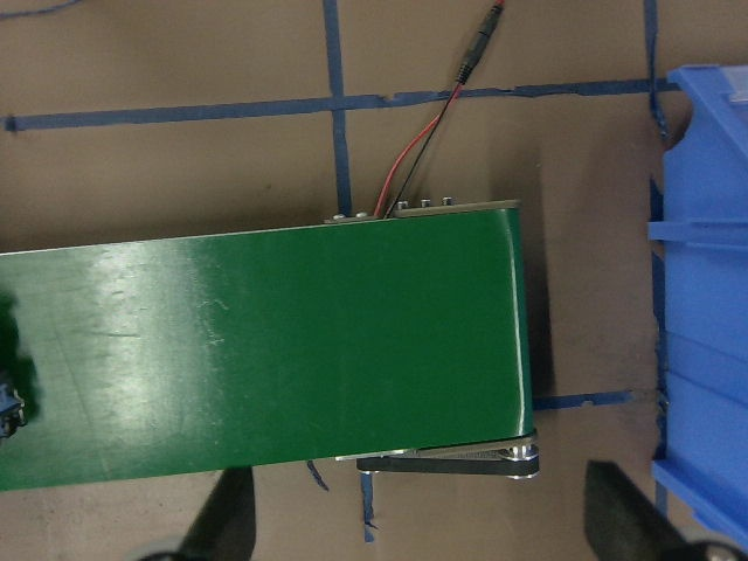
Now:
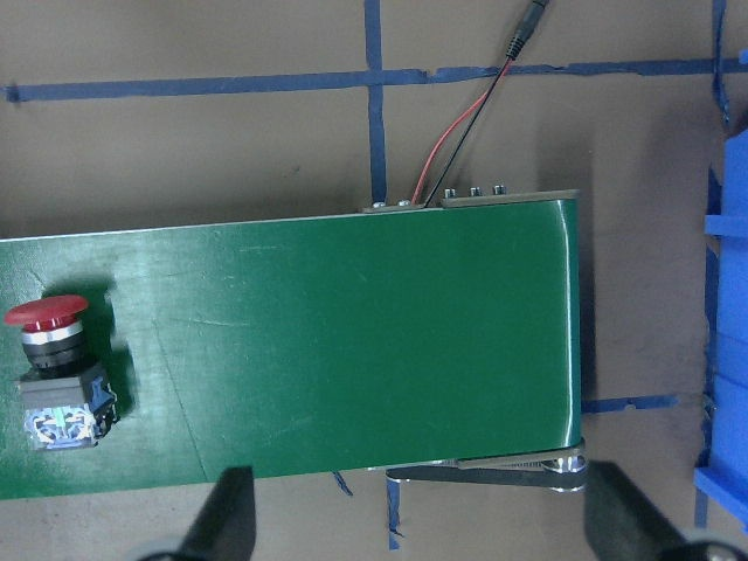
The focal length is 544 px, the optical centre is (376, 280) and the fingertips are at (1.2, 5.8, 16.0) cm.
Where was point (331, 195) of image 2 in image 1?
[300, 210]
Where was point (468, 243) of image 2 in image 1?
[420, 250]
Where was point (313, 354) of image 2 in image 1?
[283, 352]
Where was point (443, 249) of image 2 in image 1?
[398, 255]
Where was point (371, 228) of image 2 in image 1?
[332, 237]
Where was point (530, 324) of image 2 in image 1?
[480, 323]
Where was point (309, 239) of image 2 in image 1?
[277, 248]
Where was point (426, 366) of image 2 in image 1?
[387, 362]
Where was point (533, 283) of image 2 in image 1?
[482, 285]
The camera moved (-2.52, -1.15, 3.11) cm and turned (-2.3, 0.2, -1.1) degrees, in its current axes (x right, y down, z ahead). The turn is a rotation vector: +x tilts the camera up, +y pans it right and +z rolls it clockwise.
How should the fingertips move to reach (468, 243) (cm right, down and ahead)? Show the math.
Same point in image 1: (420, 250)
Lens distortion: small
Corrected for the turn = (420, 250) rotated by (2.3, -0.2, 1.1) degrees = (419, 229)
Parallax in x = 419 - 468 = -49 px
Pixels from centre = 419 - 376 = 43 px
Depth = (focal length * move right - pixels from centre * move ahead) / parallax = (544 * (-2.52) - 43 * 3.11) / (-49) = (-1370.88 - 133.73) / (-49) = -1504.61 / (-49) = 30.7 cm
Right of the camera = (x - centre x) * depth / focal length = (468 - 376) * 30.7 / 544 = 5.2 cm
Down from the camera = (y - centre y) * depth / focal length = (243 - 280) * 30.7 / 544 = -2.1 cm
From the fingertips = (right, down, depth) - fingertips = (5.2, -2.1, 30.7) - (1.2, 5.8, 16.0) = (4.0, -7.9, 14.7) cm
Would the fingertips close on that exact spot? no
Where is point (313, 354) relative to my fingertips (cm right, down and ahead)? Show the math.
Same point in image 1: (283, 352)
Lens distortion: small
Corrected for the turn = (283, 352) rotated by (2.3, -0.2, 1.1) degrees = (280, 328)
Parallax in x = 280 - 313 = -33 px
Pixels from centre = 280 - 376 = -96 px
Depth = (focal length * move right - pixels from centre * move ahead) / parallax = (544 * (-2.52) - (-96) * 3.11) / (-33) = (-1370.88 - (-298.56)) / (-33) = -1072.32 / (-33) = 32.5 cm
Right of the camera = (x - centre x) * depth / focal length = (313 - 376) * 32.5 / 544 = -3.8 cm
Down from the camera = (y - centre y) * depth / focal length = (354 - 280) * 32.5 / 544 = 4.4 cm
From the fingertips = (right, down, depth) - fingertips = (-3.8, 4.4, 32.5) - (1.2, 5.8, 16.0) = (-5.0, -1.4, 16.5) cm
Would the fingertips close on that exact spot? no
